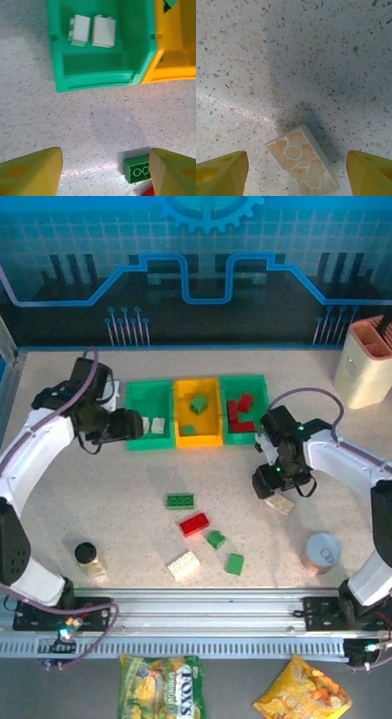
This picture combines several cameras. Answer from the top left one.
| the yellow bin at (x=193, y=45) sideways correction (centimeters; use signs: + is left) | -15.1 |
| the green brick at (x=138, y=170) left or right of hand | right |
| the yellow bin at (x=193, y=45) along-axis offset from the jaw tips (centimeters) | 22.0 |
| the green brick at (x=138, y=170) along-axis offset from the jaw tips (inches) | 4.4 |
